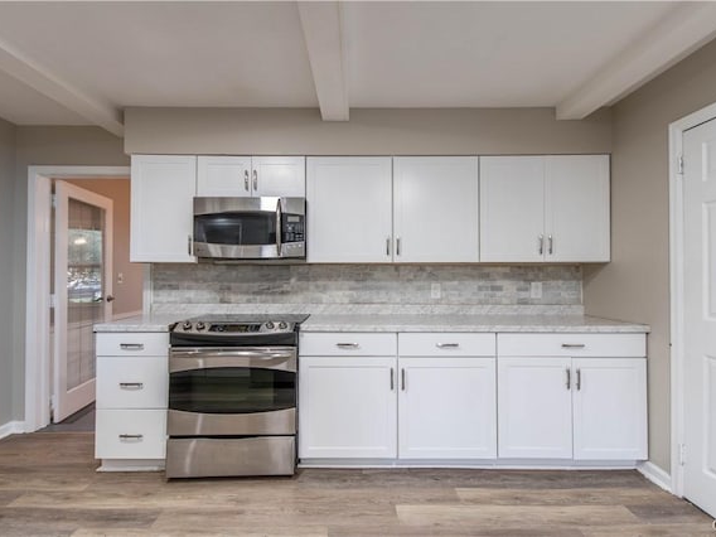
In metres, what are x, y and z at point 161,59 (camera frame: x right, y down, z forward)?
(-1.02, -1.08, 2.30)

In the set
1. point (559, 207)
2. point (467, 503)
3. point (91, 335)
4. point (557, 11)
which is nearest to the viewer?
point (557, 11)

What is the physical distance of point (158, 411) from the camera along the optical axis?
263 cm

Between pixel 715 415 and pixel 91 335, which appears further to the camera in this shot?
pixel 91 335

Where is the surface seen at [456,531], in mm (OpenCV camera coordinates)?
(461, 1224, 2059)

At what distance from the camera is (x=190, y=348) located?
2563 millimetres

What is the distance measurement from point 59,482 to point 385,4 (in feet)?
9.96

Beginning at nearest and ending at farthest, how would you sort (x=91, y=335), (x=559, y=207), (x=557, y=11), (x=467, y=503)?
(x=557, y=11)
(x=467, y=503)
(x=559, y=207)
(x=91, y=335)

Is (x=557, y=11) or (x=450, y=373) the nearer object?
(x=557, y=11)

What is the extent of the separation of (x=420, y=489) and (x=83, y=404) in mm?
3123

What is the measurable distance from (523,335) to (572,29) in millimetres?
1613

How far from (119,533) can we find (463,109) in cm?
305

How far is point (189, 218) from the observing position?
2.95 meters

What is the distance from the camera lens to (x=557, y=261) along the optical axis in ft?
9.66

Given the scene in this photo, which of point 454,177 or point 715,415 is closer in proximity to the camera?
point 715,415

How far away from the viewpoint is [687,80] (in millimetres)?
2249

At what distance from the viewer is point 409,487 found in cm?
247

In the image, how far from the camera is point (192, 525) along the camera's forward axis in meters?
2.12

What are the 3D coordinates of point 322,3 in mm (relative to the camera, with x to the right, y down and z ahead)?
(-135, -994, 1658)

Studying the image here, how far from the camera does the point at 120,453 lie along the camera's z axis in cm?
263

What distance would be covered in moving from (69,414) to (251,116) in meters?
2.88

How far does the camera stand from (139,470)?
2674 mm

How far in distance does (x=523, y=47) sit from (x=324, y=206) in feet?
4.83
